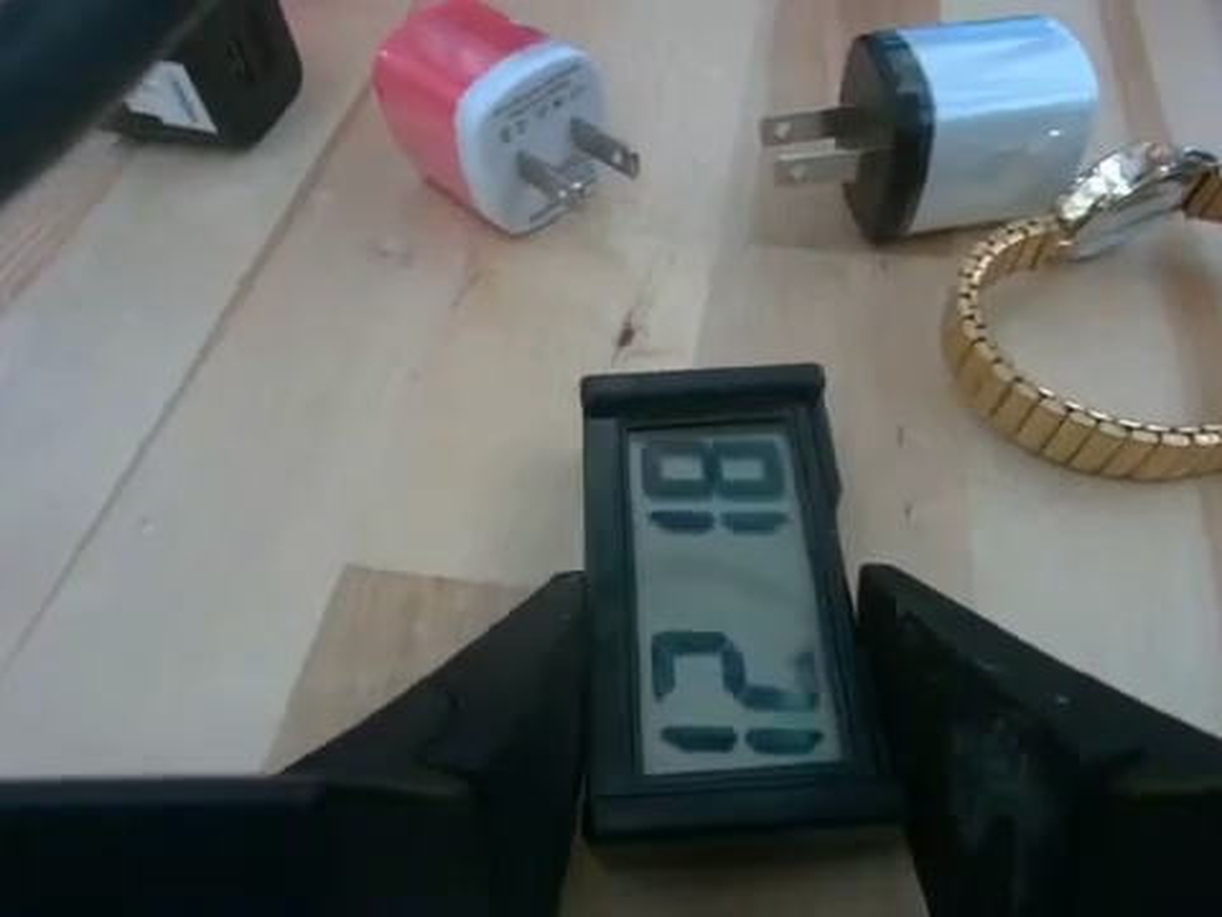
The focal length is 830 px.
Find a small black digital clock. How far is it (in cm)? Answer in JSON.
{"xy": [734, 734], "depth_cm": 9.1}
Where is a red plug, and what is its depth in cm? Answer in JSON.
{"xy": [490, 92], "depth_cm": 13.6}
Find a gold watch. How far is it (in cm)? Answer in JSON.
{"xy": [1157, 179], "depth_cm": 13.0}
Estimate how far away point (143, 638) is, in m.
0.117
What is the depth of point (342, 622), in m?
0.116
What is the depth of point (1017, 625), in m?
0.109
